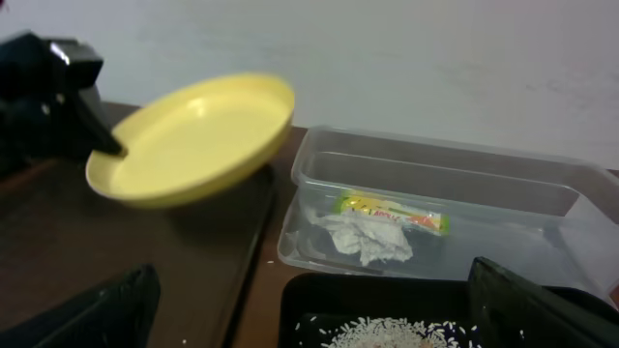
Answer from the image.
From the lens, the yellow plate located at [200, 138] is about 31 centimeters away.
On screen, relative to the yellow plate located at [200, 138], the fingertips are lower.
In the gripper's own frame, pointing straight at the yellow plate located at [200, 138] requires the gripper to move down.
